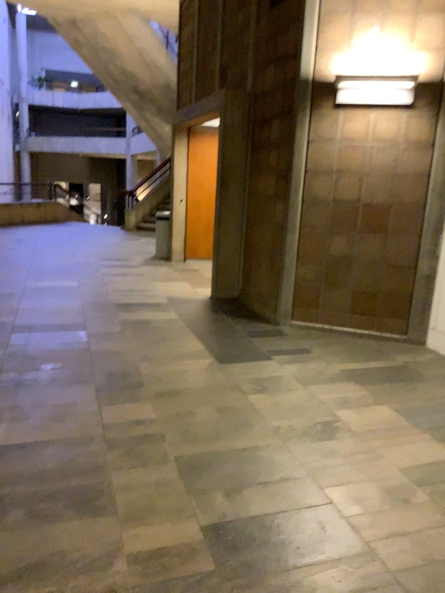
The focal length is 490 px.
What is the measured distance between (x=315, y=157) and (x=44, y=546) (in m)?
3.63

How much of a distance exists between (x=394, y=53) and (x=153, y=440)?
11.6 ft

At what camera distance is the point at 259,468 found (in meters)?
2.39

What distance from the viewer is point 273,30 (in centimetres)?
460

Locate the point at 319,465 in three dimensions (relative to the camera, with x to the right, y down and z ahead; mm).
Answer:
(486, 869, 2439)

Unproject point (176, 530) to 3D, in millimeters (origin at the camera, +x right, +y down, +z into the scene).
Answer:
(-178, 943, 1932)

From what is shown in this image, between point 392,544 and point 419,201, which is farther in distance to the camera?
point 419,201

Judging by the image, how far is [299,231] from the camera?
452 centimetres

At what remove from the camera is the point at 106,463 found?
2.35 metres

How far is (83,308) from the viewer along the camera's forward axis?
4957 mm

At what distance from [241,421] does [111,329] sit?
1.93 m

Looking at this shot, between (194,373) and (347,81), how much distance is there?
2.74 meters

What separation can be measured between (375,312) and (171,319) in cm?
191

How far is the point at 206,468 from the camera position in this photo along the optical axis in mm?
2367

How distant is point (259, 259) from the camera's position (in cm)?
499

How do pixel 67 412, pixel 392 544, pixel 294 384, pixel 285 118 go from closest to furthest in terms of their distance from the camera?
pixel 392 544 < pixel 67 412 < pixel 294 384 < pixel 285 118

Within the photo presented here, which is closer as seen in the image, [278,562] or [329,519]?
[278,562]

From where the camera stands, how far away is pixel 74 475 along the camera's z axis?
7.40 ft

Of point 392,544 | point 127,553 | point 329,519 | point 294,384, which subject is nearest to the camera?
point 127,553

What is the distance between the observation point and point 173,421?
2.80 m

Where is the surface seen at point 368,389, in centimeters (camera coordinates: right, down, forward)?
(102, 69, 341)

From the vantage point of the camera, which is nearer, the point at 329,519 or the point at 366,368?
the point at 329,519

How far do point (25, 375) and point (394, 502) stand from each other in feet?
7.87
